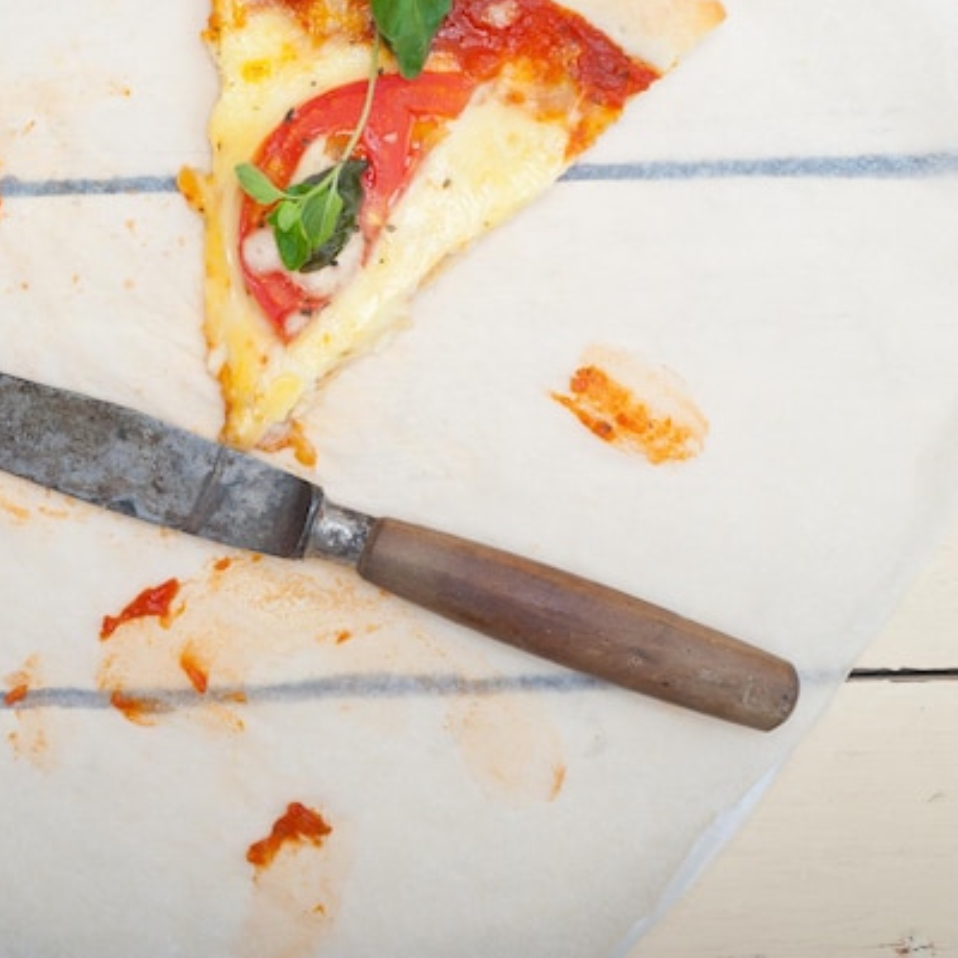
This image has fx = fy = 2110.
Operator: Estimate, in the real 3D scene, the distance from the knife at x=264, y=508 to the tomato slice at x=377, y=147. Give it in cm. Leave out the unit.
Robot: 7.6
Operator: Looking at this photo, what's the depth of the tomato slice at x=377, y=147? Give it in cm. Leave out the unit.
Robot: 42.3
